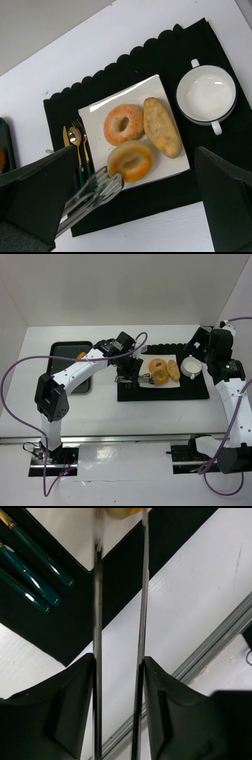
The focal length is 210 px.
What's the depth to the oval brown roll seen at (x=161, y=127) (cm)? Roughly is fine.
39 cm.

Distance of point (x=166, y=97) from the lens (cm)? Roughly is fine.
42 cm.

From where the camera sits, does the white square plate seen at (x=95, y=112) lie nearer than the black scalloped placemat seen at (x=248, y=149)? (yes/no)
No.

